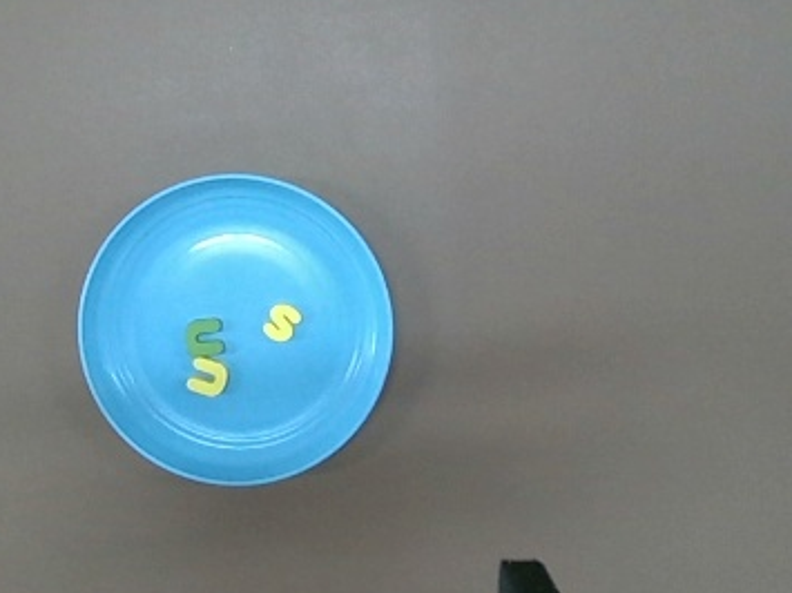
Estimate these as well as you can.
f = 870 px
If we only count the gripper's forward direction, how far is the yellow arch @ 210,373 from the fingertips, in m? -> Around 0.395 meters to go.
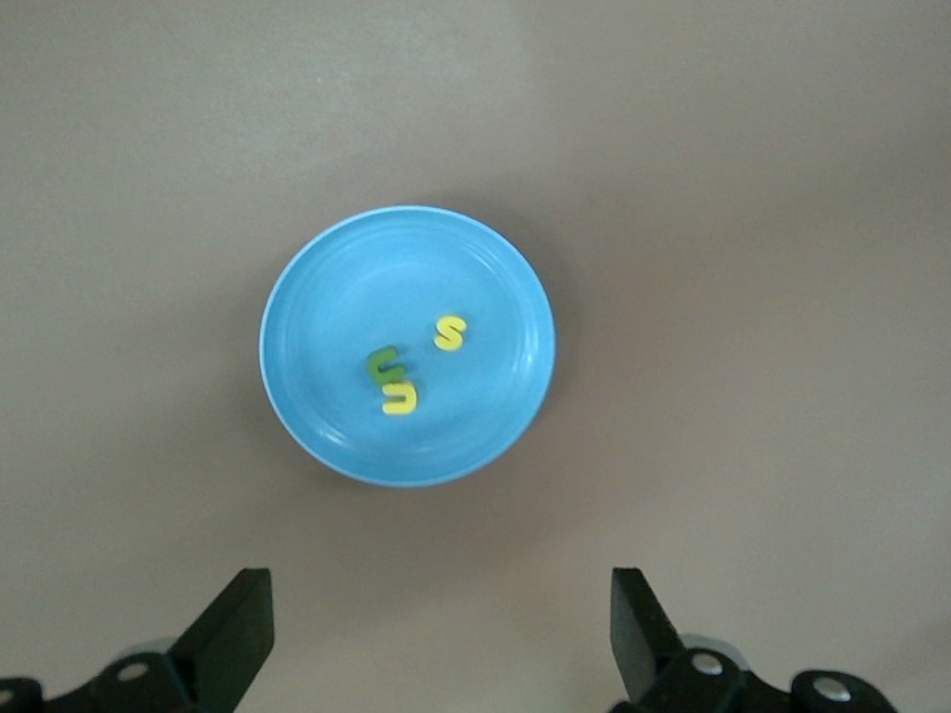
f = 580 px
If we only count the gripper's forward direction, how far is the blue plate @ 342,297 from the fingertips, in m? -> Around 0.233 meters to go.
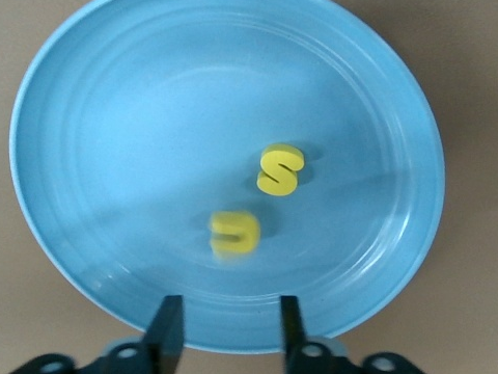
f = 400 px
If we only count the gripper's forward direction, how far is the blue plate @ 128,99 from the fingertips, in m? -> Around 0.030 meters to go.
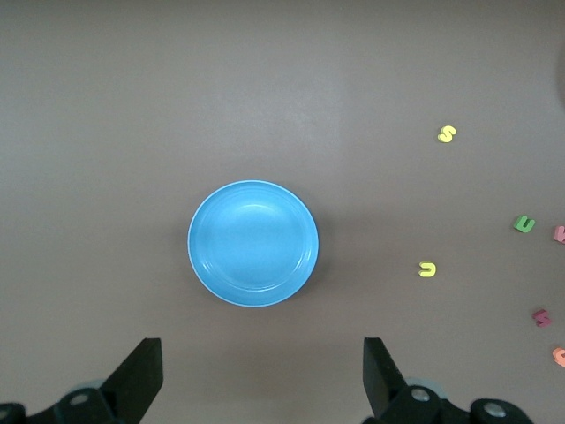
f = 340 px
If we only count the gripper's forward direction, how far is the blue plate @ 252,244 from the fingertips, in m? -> Around 0.375 meters to go.
